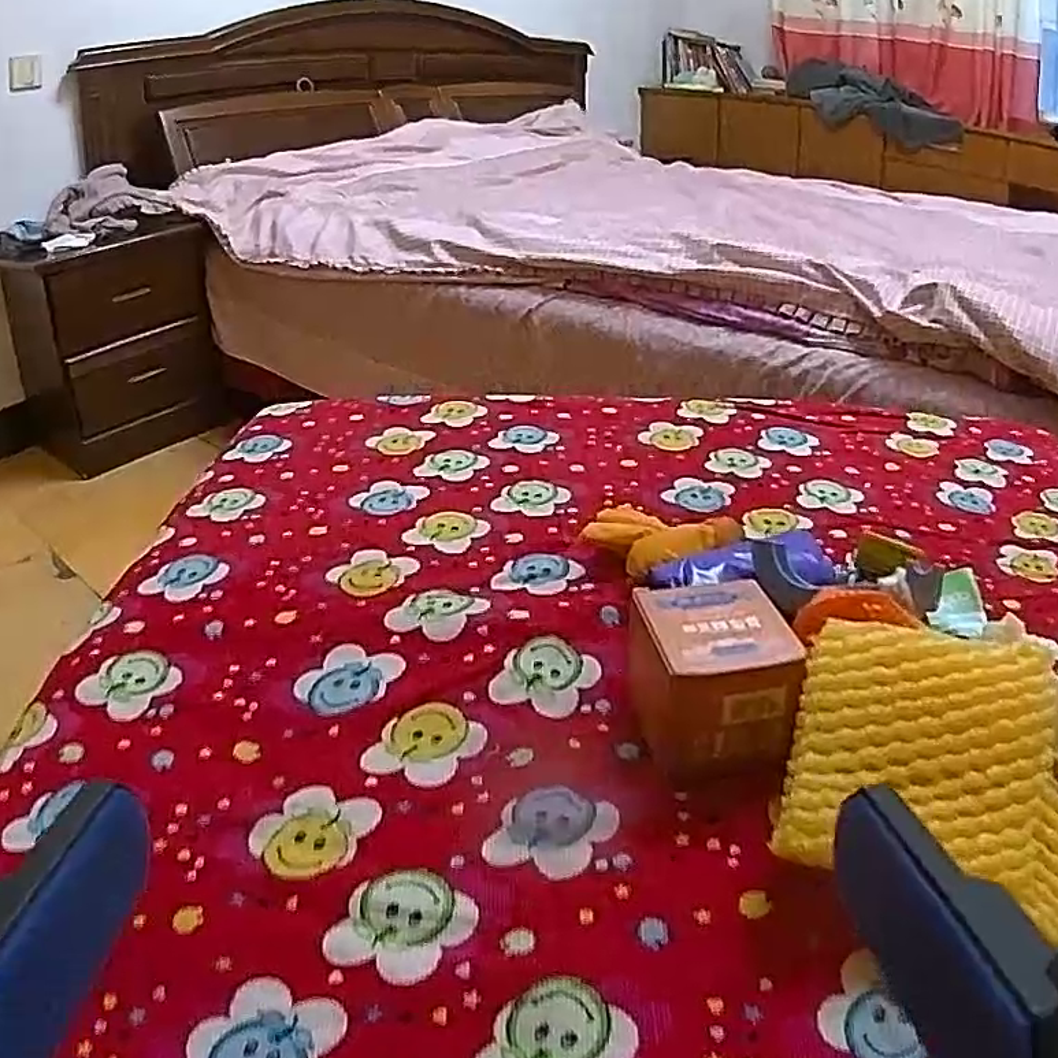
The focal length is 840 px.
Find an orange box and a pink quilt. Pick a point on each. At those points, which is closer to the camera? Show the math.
Orange box: at (715, 660), depth ≈ 24.4 cm
Pink quilt: at (556, 227), depth ≈ 141.8 cm
Depths: 24.4 < 141.8
Closer to the camera: orange box
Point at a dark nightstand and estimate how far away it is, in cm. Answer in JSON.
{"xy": [107, 320], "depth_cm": 166.6}
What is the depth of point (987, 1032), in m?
0.06
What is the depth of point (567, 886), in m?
0.23
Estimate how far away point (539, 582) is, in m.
0.36
